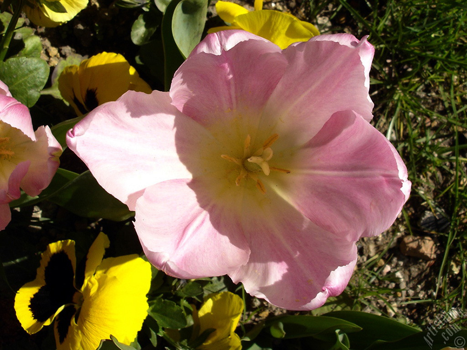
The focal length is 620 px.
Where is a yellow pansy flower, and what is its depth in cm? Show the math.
Pixel: (98, 81)
Endpoints: (59, 90), (137, 74)
Size in pixels = √((137 − 59)² + (90 − 74)²) = 80 px
Physical size ≈ 3.4 cm
Depth = focal length × physical size / size in pixels = 620 × 3.4 / 80 = 26.4 cm
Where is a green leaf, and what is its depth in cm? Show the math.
Pixel: (372, 327)
Endpoints: (325, 315), (417, 332)
Size in pixels = √((417 − 325)² + (332 − 315)²) = 94 px
Physical size ≈ 4.2 cm
Depth = focal length × physical size / size in pixels = 620 × 4.2 / 94 = 27.7 cm
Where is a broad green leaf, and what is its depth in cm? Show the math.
Pixel: (312, 326)
Endpoints: (266, 324), (360, 328)
Size in pixels = √((360 − 266)² + (328 − 324)²) = 94 px
Physical size ≈ 4.2 cm
Depth = focal length × physical size / size in pixels = 620 × 4.2 / 94 = 27.7 cm
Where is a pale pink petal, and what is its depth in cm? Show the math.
Pixel: (346, 177)
Endpoints: (283, 156), (406, 198)
Size in pixels = √((406 − 283)² + (198 − 156)²) = 130 px
Physical size ≈ 4.6 cm
Depth = focal length × physical size / size in pixels = 620 × 4.6 / 130 = 21.9 cm
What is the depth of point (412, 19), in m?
0.364
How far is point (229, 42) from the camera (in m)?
0.213
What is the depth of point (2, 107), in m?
0.211
